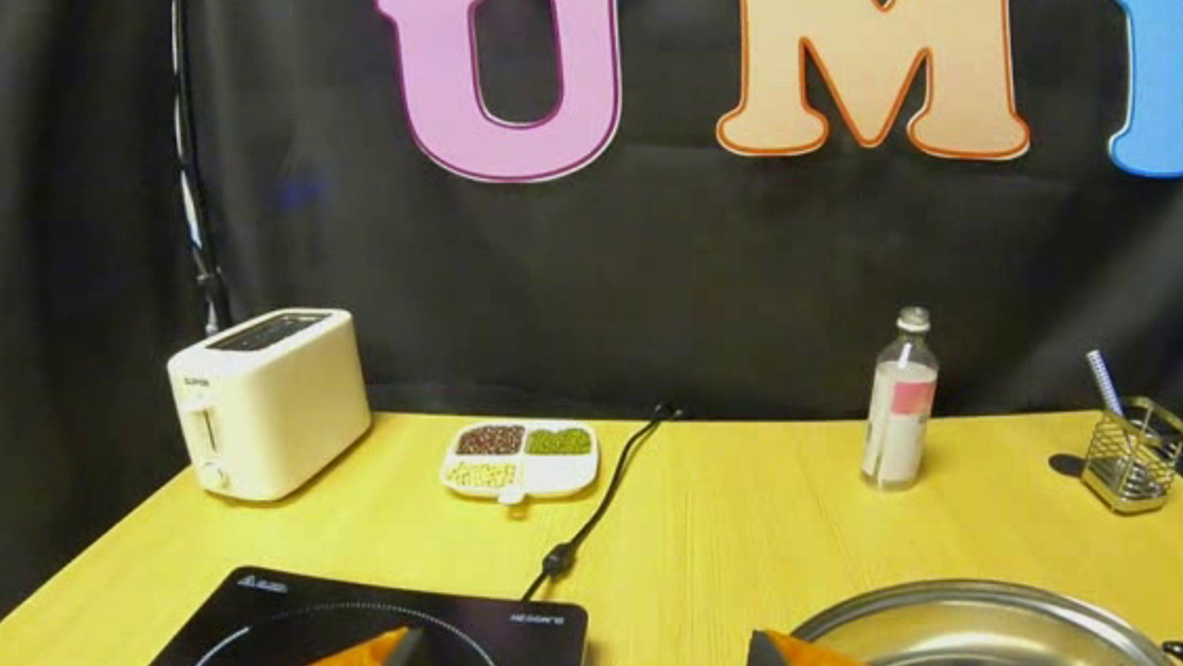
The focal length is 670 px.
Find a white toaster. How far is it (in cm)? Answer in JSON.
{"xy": [267, 402], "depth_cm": 58.0}
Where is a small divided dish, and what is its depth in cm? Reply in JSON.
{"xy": [520, 461], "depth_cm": 65.0}
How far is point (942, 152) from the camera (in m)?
0.603
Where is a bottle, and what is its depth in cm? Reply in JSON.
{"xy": [900, 398], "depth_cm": 57.1}
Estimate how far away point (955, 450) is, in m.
0.650
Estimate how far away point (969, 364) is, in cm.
70.7
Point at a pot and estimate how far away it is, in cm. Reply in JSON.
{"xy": [990, 654], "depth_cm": 31.7}
